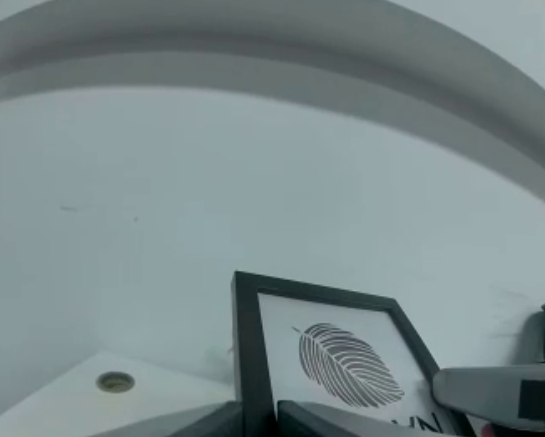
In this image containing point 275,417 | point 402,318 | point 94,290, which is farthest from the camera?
point 94,290

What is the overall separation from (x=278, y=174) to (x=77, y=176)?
435 mm

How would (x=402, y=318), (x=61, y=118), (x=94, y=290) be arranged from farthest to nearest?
(x=61, y=118), (x=94, y=290), (x=402, y=318)

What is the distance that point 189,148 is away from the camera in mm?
494

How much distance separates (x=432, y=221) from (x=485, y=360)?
38.7 cm

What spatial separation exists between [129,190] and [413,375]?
543mm

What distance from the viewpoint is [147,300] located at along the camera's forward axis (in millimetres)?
450

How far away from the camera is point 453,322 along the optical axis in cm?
46.8

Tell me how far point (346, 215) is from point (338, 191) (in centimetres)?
4.8

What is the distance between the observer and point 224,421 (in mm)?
77

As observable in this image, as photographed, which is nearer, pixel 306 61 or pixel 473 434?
pixel 473 434

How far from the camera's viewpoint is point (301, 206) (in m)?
0.486

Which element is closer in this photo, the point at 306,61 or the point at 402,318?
the point at 402,318

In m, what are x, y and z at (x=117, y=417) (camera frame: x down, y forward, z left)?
(0.274, 0.249, 0.224)

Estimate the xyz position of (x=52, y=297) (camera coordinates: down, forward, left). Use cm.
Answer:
(15.5, 44.1, 50.5)

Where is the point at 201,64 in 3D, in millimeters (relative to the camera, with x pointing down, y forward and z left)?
(-338, 518, 146)

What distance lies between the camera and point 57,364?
41.6cm

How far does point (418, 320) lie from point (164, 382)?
0.532m

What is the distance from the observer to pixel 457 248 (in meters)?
0.489

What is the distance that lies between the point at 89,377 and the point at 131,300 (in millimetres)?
172

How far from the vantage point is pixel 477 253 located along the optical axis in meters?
0.490

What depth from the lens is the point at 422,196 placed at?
0.499m
